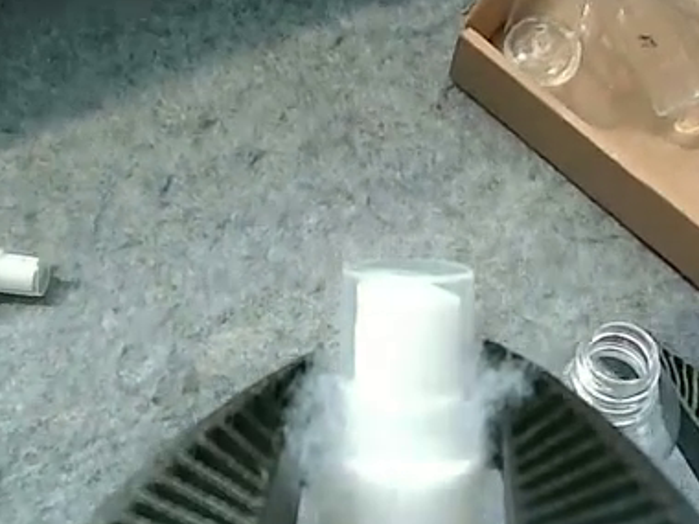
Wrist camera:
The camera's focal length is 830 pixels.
What's the range from the camera to the point at (688, 368)? [centimetres] -> 23.5
the depth at the point at (379, 331)? [centimetres] -> 11.2
Compute the depth of the point at (251, 405) in camera coordinates. [centimetres] -> 12.1
How much is the distance from the point at (306, 390) to the point at (431, 247)? [centimetres] -> 25.0
Would the point at (431, 247) be more than 21 centimetres from the camera in this shot? -> Yes
Give the depth of the point at (381, 214) relative to the camera. [centimetres] -> 37.0
What is the direct line distance between the point at (251, 405) and the point at (688, 368)? [centimetres] -> 16.0
Say whether the point at (306, 390) is located less than 20 centimetres from the camera that shot this. -> Yes
